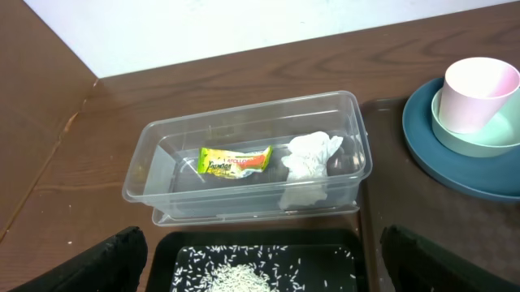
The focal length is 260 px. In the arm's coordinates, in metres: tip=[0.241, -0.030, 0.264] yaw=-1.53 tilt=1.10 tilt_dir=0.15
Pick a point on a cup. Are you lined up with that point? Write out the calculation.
Cup: pixel (483, 78)
Going straight down, the gripper lands: below the image
Offset right in the image ≈ 0.252 m
Offset up in the image ≈ 0.241 m
Image right, in the arm's axes = (cos(yaw), sin(yaw)) = (cos(-1.53), sin(-1.53)) = (0.041, -0.999)
Image up, in the arm's axes = (-sin(yaw), cos(yaw)) = (0.999, 0.041)
Move = offset right × image right + offset up × image up = 0.252 × (0.041, -0.999) + 0.241 × (0.999, 0.041) = (0.251, -0.242) m
Goal = tip + move = (0.241, -0.030) + (0.251, -0.242) = (0.492, -0.272) m
Distance to move = √(0.251² + (-0.242)²) = 0.349 m
Lined up (within 0.02 m)? 0.349 ≥ 0.02, so no
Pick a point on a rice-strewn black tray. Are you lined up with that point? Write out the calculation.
Rice-strewn black tray: pixel (318, 248)
Going straight down, the gripper lands: below the image
Offset right in the image ≈ 0.019 m
Offset up in the image ≈ 0.066 m
Image right, in the arm's axes = (cos(yaw), sin(yaw)) = (cos(-1.53), sin(-1.53)) = (0.041, -0.999)
Image up, in the arm's axes = (-sin(yaw), cos(yaw)) = (0.999, 0.041)
Move = offset right × image right + offset up × image up = 0.019 × (0.041, -0.999) + 0.066 × (0.999, 0.041) = (0.067, -0.016) m
Goal = tip + move = (0.241, -0.030) + (0.067, -0.016) = (0.308, -0.046) m
Distance to move = √(0.067² + (-0.016)²) = 0.069 m
Lined up (within 0.02 m)? 0.069 ≥ 0.02, so no
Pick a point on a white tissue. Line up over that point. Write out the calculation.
White tissue: pixel (313, 147)
Going straight down, the gripper lands: below the image
Offset right in the image ≈ 0.028 m
Offset up in the image ≈ 0.204 m
Image right, in the arm's axes = (cos(yaw), sin(yaw)) = (cos(-1.53), sin(-1.53)) = (0.041, -0.999)
Image up, in the arm's axes = (-sin(yaw), cos(yaw)) = (0.999, 0.041)
Move = offset right × image right + offset up × image up = 0.028 × (0.041, -0.999) + 0.204 × (0.999, 0.041) = (0.205, -0.020) m
Goal = tip + move = (0.241, -0.030) + (0.205, -0.020) = (0.446, -0.050) m
Distance to move = √(0.205² + (-0.020)²) = 0.206 m
Lined up to begin with (within 0.02 m)? 0.206 ≥ 0.02, so no
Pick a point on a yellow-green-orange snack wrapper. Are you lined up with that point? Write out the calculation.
Yellow-green-orange snack wrapper: pixel (230, 165)
Going straight down, the gripper lands: below the image
Offset right in the image ≈ -0.105 m
Offset up in the image ≈ 0.198 m
Image right, in the arm's axes = (cos(yaw), sin(yaw)) = (cos(-1.53), sin(-1.53)) = (0.041, -0.999)
Image up, in the arm's axes = (-sin(yaw), cos(yaw)) = (0.999, 0.041)
Move = offset right × image right + offset up × image up = -0.105 × (0.041, -0.999) + 0.198 × (0.999, 0.041) = (0.193, 0.113) m
Goal = tip + move = (0.241, -0.030) + (0.193, 0.113) = (0.434, 0.083) m
Distance to move = √(0.193² + 0.113²) = 0.224 m
Lined up (within 0.02 m)? 0.224 ≥ 0.02, so no
